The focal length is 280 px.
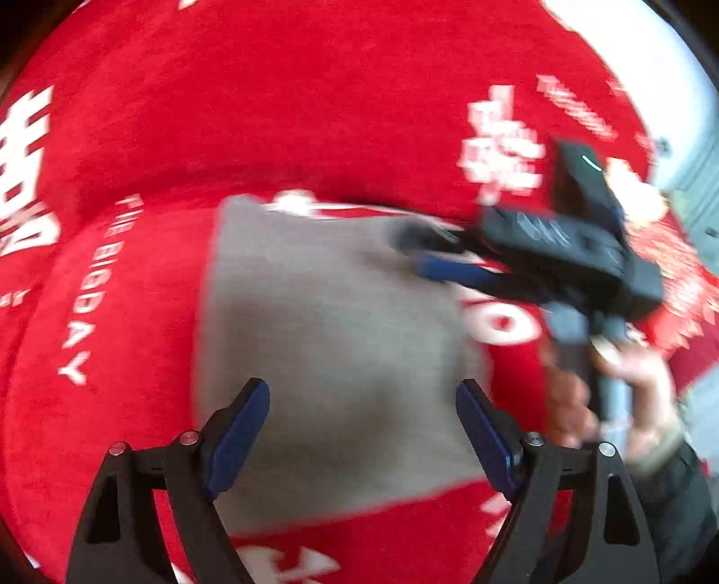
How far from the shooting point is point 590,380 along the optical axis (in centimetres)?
11.4

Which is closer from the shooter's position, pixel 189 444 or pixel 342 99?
pixel 189 444

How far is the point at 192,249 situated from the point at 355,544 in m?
0.296

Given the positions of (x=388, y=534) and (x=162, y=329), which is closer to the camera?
(x=388, y=534)

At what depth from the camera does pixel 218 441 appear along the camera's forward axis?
0.070m

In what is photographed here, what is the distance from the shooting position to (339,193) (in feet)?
1.188

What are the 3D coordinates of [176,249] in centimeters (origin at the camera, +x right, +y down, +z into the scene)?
(-19.6, -6.0, 24.2)

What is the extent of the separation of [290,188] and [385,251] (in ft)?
0.554

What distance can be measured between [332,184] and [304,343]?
9.52 inches

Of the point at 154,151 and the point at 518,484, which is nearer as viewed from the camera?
the point at 518,484

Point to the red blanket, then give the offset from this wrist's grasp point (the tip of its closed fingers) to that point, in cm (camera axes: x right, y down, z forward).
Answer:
(315, 112), offset (-5.3, -25.4, 12.5)

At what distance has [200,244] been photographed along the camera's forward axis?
0.833 feet

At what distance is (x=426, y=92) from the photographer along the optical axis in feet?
0.889

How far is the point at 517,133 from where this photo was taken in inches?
13.40

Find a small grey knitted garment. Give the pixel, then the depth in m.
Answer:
(333, 342), 0.204 m

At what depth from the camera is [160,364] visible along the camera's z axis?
16.4 cm

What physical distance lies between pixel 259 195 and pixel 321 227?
0.130 metres

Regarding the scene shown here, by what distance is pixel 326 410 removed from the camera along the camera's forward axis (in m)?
0.173

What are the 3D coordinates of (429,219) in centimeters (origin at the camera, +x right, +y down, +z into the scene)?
(10.4, -13.4, 40.8)
